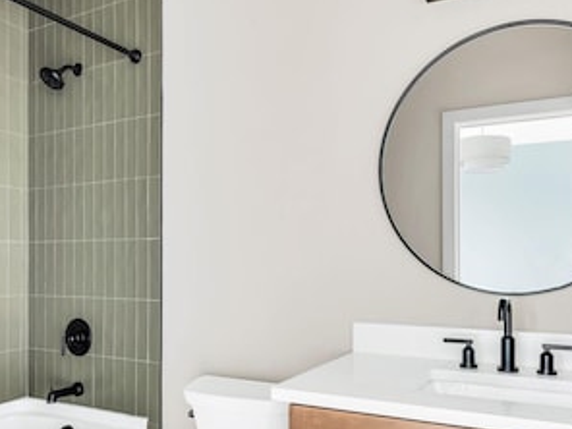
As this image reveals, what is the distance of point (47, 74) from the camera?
2.50 metres

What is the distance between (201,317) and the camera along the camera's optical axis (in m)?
2.05

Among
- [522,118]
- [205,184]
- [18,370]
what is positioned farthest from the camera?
[18,370]

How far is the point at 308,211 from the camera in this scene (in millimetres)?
1870

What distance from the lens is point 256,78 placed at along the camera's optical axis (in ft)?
6.64

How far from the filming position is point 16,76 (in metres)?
2.64

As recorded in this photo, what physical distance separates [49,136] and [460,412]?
7.36 feet

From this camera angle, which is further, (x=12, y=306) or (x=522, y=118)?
(x=12, y=306)

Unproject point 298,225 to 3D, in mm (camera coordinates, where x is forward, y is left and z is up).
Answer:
(1882, -47, -46)

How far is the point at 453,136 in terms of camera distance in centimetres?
167

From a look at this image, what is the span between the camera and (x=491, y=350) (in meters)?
1.52

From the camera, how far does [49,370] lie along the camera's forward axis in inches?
97.2

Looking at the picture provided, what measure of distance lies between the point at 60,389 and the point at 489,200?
199cm

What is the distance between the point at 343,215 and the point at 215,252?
1.76ft

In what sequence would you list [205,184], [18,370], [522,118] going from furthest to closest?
[18,370], [205,184], [522,118]

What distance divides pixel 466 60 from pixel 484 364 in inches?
35.7

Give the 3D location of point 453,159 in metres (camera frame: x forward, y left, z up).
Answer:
(1.66, -0.52, 0.16)

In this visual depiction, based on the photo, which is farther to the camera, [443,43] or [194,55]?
[194,55]

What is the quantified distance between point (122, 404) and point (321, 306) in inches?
40.6

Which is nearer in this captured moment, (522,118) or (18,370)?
(522,118)

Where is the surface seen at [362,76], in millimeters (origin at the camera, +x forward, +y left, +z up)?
(1821, -255, 442)

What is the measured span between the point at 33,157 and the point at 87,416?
1235 millimetres

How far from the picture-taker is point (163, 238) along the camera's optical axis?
2.18m
